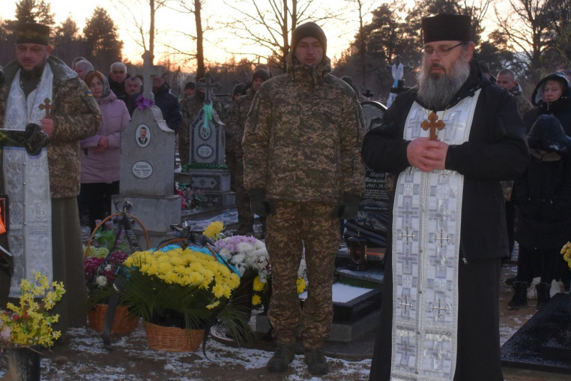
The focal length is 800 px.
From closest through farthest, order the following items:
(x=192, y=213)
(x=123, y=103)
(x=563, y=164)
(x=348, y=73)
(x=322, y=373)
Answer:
(x=322, y=373) < (x=563, y=164) < (x=123, y=103) < (x=192, y=213) < (x=348, y=73)

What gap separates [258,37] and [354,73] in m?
8.69

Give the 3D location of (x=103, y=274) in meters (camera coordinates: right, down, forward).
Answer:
(-1.47, 0.68, 6.44)

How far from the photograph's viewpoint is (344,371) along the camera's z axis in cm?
559

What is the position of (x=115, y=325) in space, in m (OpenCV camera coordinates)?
(-1.36, 1.08, 6.33)

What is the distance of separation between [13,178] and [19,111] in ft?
1.63

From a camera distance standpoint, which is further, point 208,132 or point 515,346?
point 208,132

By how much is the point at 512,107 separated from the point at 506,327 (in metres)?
3.30

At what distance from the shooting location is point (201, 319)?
19.7ft

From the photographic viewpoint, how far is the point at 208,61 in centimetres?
3218

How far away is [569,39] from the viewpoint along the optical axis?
30.0 m

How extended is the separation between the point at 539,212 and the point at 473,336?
361 cm

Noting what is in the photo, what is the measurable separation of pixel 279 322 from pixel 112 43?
5492 centimetres

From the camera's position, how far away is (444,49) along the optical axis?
420 centimetres

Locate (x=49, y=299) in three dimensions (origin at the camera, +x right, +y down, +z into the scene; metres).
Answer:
(-1.35, 0.62, 4.53)

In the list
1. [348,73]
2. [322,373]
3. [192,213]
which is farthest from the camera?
[348,73]

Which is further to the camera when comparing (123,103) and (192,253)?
(123,103)

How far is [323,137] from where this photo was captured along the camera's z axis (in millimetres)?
5414

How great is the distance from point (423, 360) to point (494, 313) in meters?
0.43

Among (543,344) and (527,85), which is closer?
(543,344)

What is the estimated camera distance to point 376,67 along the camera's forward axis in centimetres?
3836

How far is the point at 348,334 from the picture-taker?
641 cm

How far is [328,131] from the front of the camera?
5436 mm
